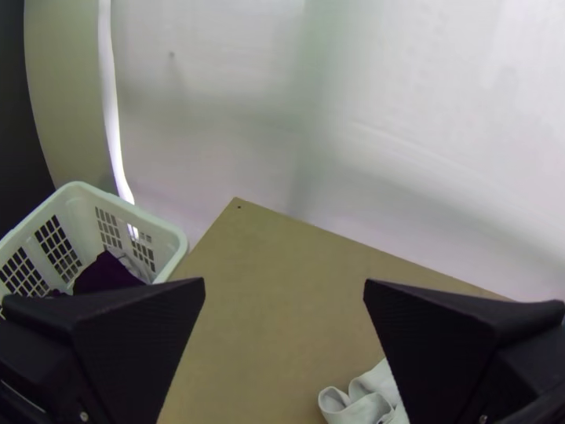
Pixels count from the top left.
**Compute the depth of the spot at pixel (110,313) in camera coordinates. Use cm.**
Approximately 5.0cm.

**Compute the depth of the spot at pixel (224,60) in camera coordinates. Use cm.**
Approximately 45.4cm.

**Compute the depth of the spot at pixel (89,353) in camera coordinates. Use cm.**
Approximately 4.1cm.

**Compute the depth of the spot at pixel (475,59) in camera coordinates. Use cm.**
Approximately 31.6cm.

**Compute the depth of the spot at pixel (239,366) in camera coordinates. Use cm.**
Approximately 32.3cm.

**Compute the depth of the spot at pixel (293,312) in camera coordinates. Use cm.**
Approximately 40.2cm.

